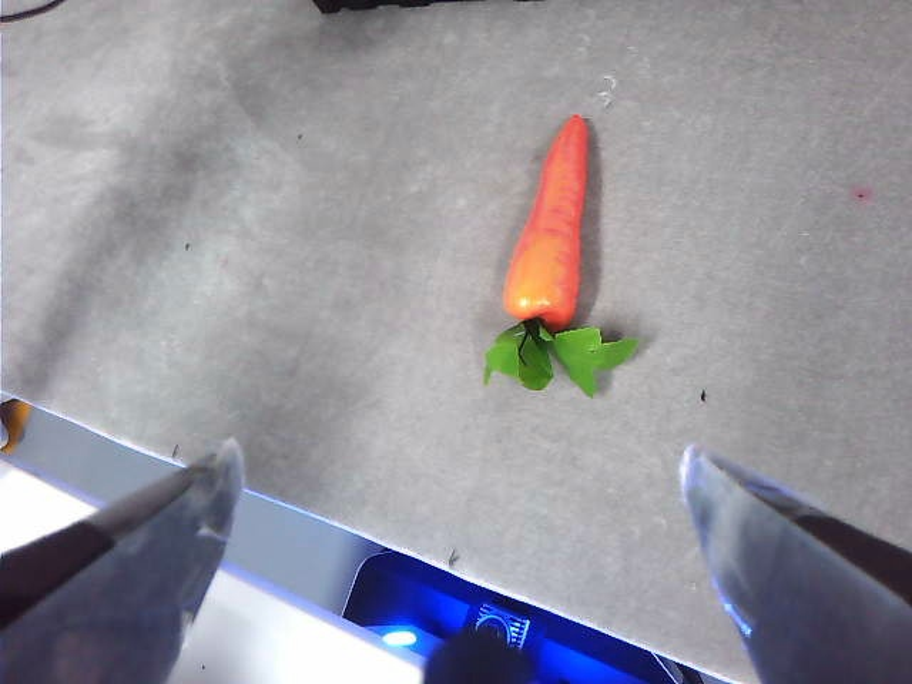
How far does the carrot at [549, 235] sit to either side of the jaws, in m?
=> Maybe 0.046 m right.
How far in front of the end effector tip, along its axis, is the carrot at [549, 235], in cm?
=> I'd say 23.9 cm.
